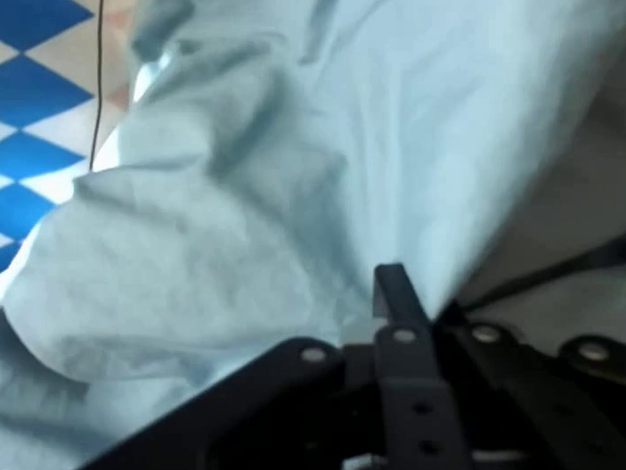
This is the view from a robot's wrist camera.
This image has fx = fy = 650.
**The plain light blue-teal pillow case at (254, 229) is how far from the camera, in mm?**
179 mm

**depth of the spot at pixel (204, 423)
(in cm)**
10.0 cm

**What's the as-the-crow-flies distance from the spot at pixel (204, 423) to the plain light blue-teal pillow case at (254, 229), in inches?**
3.3 in

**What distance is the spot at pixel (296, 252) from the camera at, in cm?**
17.9 cm

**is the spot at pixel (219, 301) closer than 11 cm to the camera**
no

